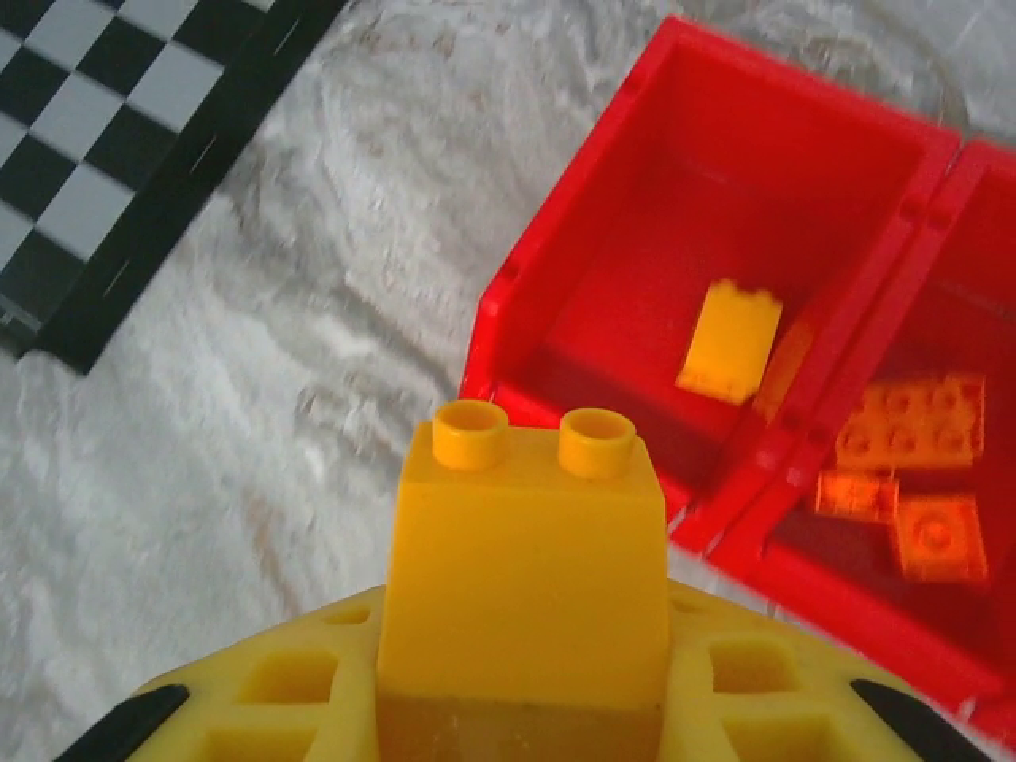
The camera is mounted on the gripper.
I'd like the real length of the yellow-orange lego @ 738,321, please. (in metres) I make the yellow-orange lego @ 738,321 about 0.047 metres.
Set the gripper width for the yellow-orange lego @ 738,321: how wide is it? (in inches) Around 1.2 inches, I'd say.
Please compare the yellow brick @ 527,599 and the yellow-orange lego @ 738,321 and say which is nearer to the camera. The yellow brick is closer to the camera.
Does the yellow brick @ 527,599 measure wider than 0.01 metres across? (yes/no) Yes
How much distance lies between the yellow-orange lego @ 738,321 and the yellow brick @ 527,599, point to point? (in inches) I get 8.7 inches.
